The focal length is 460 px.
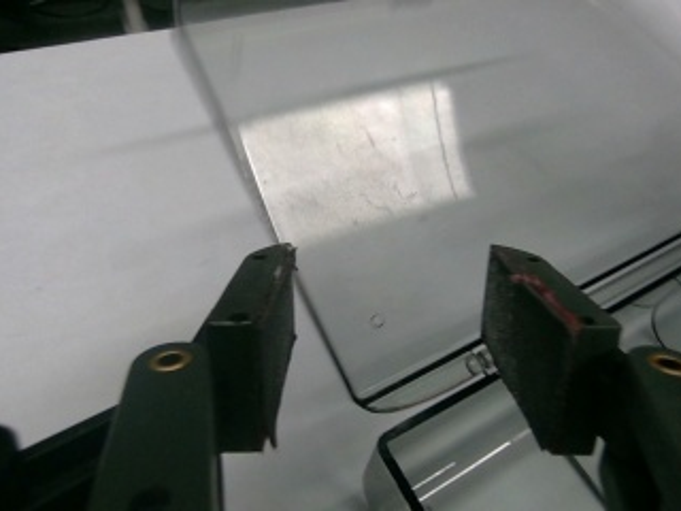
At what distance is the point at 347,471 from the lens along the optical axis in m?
0.131

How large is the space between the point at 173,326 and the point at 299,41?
185 mm

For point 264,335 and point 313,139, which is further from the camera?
point 313,139

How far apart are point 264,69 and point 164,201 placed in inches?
4.00

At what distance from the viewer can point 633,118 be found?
25.0 cm

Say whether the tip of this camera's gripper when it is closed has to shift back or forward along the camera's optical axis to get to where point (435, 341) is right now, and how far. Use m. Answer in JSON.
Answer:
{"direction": "forward", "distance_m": 0.044}

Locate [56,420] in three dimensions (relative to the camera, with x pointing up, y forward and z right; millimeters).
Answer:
(-47, 132, -82)

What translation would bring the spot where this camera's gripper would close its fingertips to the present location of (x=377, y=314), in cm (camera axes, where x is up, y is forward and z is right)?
(-1.3, 4.9, 0.2)

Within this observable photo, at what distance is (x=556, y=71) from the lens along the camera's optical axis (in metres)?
0.271

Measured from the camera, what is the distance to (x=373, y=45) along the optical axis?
0.880ft

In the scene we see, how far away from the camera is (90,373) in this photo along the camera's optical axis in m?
0.141

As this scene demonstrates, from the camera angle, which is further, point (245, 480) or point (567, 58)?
point (567, 58)

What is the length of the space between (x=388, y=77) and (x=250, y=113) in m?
0.080

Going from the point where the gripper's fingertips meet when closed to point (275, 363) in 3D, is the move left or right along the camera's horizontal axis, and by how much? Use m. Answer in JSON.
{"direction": "left", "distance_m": 0.023}

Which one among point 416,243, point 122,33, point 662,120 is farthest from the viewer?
point 122,33

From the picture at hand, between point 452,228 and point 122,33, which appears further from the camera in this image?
point 122,33

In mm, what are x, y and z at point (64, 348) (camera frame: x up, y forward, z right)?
(-29, 145, -87)

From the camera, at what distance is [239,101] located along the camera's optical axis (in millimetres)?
226

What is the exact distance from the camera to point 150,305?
157mm

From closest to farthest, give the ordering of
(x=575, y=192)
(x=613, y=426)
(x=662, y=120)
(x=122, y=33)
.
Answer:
(x=613, y=426) → (x=575, y=192) → (x=662, y=120) → (x=122, y=33)

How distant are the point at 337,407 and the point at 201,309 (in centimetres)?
5.6

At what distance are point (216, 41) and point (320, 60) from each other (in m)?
0.059

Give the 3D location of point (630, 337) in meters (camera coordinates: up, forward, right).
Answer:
(-0.029, 0.163, 0.104)

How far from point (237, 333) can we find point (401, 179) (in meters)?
0.144

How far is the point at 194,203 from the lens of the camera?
0.185m

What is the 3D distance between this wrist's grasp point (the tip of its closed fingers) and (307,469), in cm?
5.9

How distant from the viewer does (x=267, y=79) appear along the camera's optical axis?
0.239 meters
